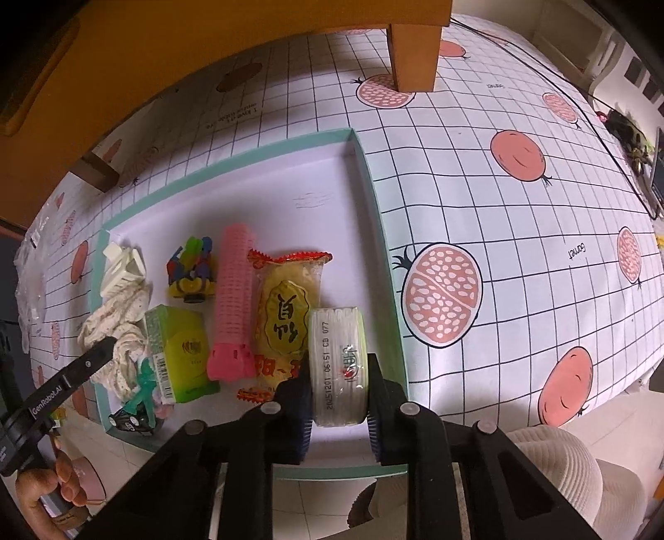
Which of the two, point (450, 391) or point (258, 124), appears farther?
point (258, 124)

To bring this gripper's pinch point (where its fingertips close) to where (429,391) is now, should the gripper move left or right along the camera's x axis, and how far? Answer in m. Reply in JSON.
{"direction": "right", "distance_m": 0.058}

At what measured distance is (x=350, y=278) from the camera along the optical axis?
0.551 ft

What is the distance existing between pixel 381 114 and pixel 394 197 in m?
0.10

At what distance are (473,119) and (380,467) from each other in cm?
29.8

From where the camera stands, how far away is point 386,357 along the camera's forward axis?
15.4 centimetres

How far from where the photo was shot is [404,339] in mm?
153

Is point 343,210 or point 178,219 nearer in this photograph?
point 343,210

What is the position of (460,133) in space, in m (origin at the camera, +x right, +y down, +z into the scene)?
(0.111, -0.142, 0.177)

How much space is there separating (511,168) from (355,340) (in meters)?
0.20

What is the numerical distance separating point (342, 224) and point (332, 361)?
0.11 meters

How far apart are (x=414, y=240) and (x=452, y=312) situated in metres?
0.05

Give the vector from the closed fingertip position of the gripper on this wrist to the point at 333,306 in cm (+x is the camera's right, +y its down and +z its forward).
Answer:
(-0.3, -2.7, 3.7)

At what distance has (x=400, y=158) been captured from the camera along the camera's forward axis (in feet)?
0.59

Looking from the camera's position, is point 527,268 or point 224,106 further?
point 224,106

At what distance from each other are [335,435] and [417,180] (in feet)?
0.63

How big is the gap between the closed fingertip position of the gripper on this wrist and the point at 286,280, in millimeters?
56

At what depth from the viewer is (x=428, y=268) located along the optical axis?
0.524 ft

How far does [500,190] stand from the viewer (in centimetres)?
16.4

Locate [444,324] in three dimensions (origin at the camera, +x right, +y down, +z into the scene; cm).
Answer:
(7.0, 2.1, 15.4)

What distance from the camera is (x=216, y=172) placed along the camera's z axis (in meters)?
0.18

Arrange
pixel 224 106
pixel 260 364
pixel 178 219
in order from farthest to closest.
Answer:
pixel 224 106 → pixel 178 219 → pixel 260 364

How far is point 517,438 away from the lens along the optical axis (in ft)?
0.40

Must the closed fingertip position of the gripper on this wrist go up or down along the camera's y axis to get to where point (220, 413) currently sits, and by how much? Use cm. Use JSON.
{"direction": "down", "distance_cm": 5.6}

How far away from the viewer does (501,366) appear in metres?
0.14

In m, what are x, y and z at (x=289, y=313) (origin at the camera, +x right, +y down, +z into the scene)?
(-0.026, 0.012, 0.141)

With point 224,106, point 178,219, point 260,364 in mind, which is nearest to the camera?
point 260,364
